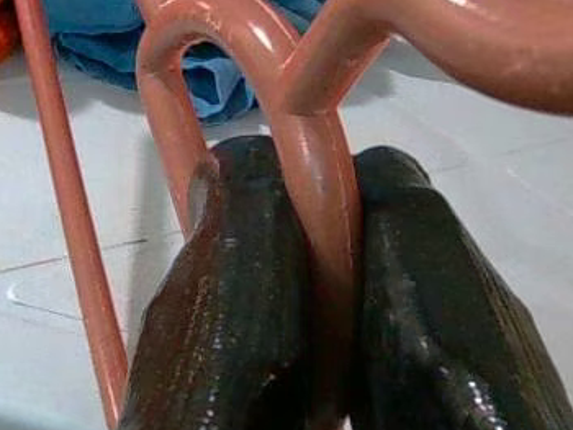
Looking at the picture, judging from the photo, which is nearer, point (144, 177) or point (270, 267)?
point (270, 267)

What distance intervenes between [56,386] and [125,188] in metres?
0.081

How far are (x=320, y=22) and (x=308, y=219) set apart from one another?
21 mm

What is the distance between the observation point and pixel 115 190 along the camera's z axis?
220mm

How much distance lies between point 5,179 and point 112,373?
91mm

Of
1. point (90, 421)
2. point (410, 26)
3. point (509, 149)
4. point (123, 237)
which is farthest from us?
point (509, 149)

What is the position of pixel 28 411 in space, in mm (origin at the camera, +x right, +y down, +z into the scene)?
(-59, 45, 151)

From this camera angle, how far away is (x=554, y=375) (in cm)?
6.3

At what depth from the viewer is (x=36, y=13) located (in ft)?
0.735

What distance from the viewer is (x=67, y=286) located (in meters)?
0.183

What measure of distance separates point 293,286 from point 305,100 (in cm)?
2.0

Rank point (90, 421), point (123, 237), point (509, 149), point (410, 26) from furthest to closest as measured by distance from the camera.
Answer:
point (509, 149), point (123, 237), point (90, 421), point (410, 26)

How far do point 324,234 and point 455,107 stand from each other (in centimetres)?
27.5

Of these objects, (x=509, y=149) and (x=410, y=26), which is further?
(x=509, y=149)

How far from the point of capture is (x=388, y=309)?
64mm

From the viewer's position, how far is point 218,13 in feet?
0.269

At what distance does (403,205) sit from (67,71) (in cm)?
23.6

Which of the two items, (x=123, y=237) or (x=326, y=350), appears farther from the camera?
(x=123, y=237)

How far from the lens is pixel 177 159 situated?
0.113m

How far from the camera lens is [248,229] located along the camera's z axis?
6.8 cm

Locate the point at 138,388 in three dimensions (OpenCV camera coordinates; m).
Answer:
(-0.013, 0.015, 0.060)

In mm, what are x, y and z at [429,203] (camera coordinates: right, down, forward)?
(16, -1, 73)

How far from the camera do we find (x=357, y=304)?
7.2 cm
